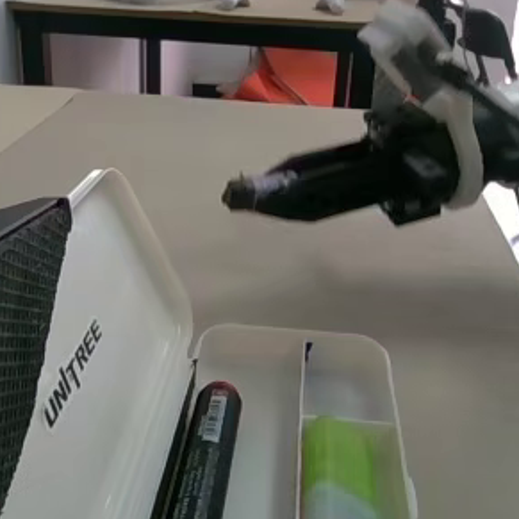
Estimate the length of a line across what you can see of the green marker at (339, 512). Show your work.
Actual span ≈ 2.6 cm
Edge pixels: (302, 512), (377, 512)
Span in pixels = 377 - 302 = 75 px
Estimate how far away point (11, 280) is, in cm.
8.1
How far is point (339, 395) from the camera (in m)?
0.312
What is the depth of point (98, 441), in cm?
23.9
